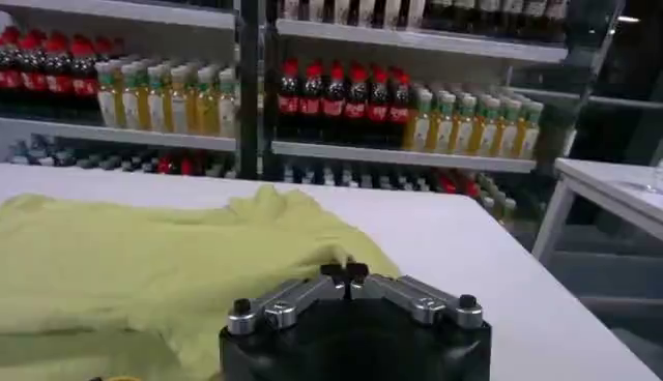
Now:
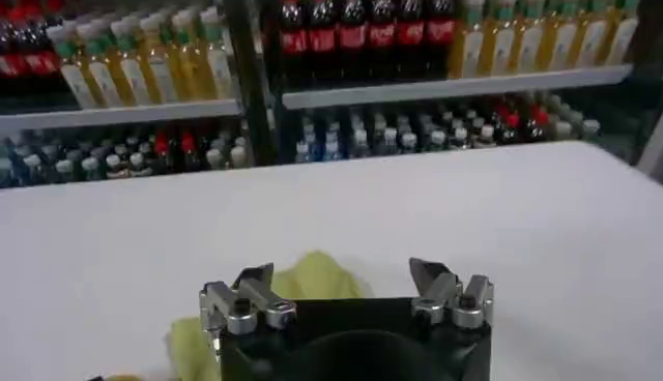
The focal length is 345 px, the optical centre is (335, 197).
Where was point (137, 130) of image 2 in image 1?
[141, 153]
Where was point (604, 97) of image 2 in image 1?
[522, 184]
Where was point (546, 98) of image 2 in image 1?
[483, 179]
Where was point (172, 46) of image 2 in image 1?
[191, 91]
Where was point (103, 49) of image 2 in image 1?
[136, 84]
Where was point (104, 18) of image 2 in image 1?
[142, 62]
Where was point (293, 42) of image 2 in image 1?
[287, 104]
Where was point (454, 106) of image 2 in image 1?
[408, 173]
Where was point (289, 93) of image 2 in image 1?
[277, 141]
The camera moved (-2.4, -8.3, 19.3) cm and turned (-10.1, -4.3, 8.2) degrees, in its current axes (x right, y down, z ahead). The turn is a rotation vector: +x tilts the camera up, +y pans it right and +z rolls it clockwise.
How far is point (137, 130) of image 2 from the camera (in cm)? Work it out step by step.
Match in image 1: (141, 153)
Lens distortion: small
Corrected for the turn = (141, 153) rotated by (10.1, 4.3, -8.2) degrees = (160, 119)
Shift in x = 160 − 137 = 23 px
Pixels from centre = 160 − 335 = -175 px
Depth = (focal length × move right − pixels from centre × move ahead) / shift = (345 × (-2.4) − (-175) × 19.3) / 23 = (-828 − (-3377.5)) / 23 = 2549.5 / 23 = 110.8 cm
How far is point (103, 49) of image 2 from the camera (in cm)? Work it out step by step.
Match in image 1: (136, 84)
Lens distortion: small
Corrected for the turn = (136, 84) rotated by (10.1, 4.3, -8.2) degrees = (139, 48)
Shift in x = 139 − 103 = 36 px
Pixels from centre = 139 − 335 = -196 px
Depth = (focal length × move right − pixels from centre × move ahead) / shift = (345 × (-2.4) − (-196) × 19.3) / 36 = (-828 − (-3782.8)) / 36 = 2954.8 / 36 = 82.1 cm
